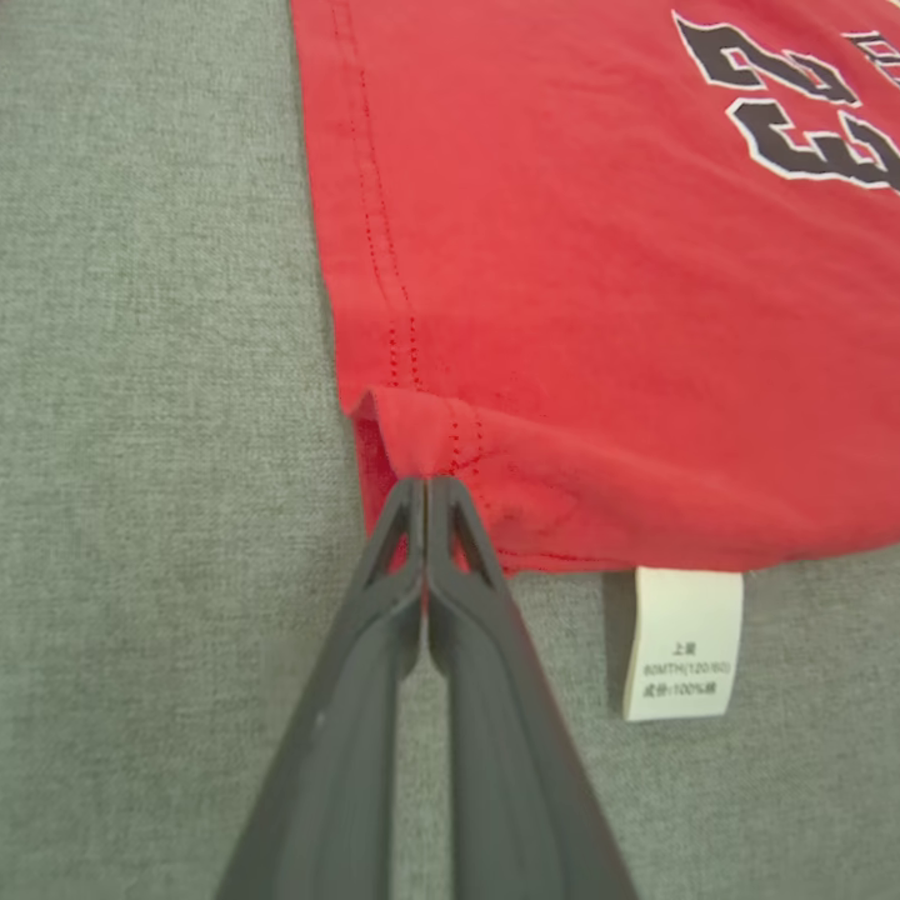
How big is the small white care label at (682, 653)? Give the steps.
Physical span ≈ 3.0 cm
Edges: (676, 719), (691, 572)
Span in the image = √((691 − 676)² + (719 − 572)²) = 148 px
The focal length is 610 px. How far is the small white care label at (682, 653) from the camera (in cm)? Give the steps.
Distance from the camera = focal length × physical span / span in the image = 610 × 3.0 / 148 = 12.4 cm
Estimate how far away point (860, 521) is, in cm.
14.5
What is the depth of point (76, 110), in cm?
14.1
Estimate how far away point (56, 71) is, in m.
0.146
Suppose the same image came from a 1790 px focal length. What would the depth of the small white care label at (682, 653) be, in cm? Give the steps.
Distance from the camera = focal length × physical span / span in the image = 1790 × 3.0 / 148 = 36.3 cm
